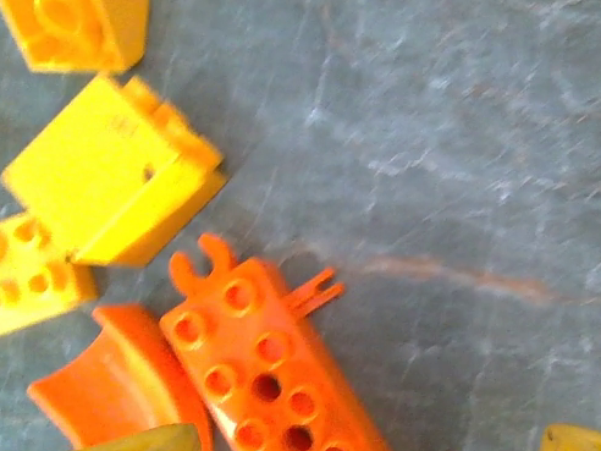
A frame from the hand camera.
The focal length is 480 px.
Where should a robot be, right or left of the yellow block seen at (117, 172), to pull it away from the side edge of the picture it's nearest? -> right
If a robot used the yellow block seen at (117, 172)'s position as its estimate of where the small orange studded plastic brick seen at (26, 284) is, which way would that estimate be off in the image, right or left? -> right
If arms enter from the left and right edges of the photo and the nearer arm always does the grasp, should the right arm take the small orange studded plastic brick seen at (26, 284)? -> no
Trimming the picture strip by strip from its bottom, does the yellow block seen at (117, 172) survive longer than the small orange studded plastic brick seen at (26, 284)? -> yes
